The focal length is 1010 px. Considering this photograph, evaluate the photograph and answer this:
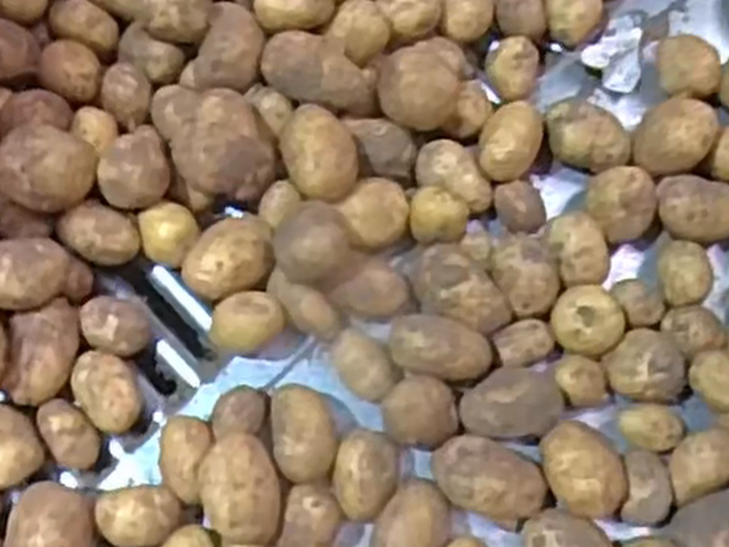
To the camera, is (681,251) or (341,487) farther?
(681,251)

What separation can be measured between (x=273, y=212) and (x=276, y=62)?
0.276ft

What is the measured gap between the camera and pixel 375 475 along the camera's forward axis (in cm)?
50.9

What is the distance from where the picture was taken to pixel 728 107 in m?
0.624

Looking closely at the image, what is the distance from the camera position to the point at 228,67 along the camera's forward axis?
56.1 centimetres

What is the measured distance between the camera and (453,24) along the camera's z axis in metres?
0.612

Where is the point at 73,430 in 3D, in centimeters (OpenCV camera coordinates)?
(-15.2, 8.2, 52.0)

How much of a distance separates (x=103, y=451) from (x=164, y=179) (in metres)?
0.150

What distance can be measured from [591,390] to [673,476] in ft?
0.202

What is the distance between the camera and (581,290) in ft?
1.846

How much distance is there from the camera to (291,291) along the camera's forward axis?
54.9 cm

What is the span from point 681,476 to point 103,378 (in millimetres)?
309

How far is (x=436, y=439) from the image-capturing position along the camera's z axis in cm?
52.3

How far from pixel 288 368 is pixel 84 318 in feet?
0.375

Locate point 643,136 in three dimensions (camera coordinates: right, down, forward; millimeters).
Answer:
(162, -79, 590)

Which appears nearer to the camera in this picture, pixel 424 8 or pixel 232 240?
pixel 232 240

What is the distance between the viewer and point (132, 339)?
1.780ft

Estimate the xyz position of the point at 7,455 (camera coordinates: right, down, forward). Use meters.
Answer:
(-0.179, 0.091, 0.498)

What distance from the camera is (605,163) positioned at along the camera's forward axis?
0.592 m

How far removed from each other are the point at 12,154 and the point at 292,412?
201 mm

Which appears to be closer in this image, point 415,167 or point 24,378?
point 24,378
